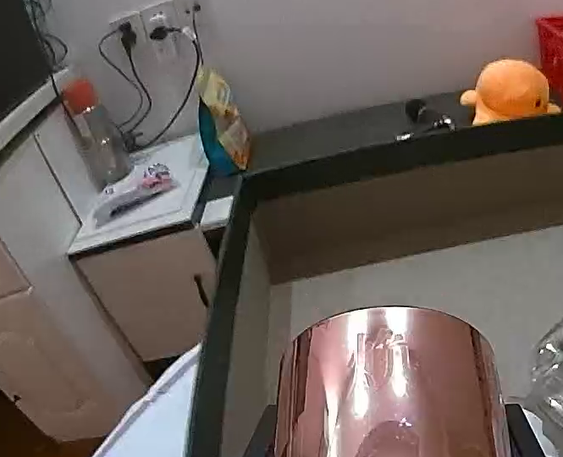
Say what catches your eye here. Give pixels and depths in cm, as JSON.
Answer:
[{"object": "box", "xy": [484, 252], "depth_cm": 24.4}, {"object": "copper cup", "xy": [392, 447], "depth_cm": 6.9}]

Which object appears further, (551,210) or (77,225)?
(77,225)

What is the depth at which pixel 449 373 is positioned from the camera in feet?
0.26

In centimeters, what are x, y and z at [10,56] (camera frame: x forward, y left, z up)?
(98.0, 59.9, 37.7)

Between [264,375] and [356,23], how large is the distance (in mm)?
1053

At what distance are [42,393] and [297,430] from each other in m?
1.17

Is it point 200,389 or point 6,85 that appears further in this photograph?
point 6,85

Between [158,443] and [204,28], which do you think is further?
[204,28]

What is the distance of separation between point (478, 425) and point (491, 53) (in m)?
1.23

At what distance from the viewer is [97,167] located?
118.1cm

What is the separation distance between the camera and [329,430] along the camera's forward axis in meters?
0.07

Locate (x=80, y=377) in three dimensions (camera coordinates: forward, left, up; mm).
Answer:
(1026, 439, -301)

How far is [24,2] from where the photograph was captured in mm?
1064

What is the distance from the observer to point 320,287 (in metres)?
0.26

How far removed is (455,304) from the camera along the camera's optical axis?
22.3 centimetres

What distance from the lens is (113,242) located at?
995 millimetres

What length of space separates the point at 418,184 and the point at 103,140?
104.9cm

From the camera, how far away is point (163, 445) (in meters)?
0.21
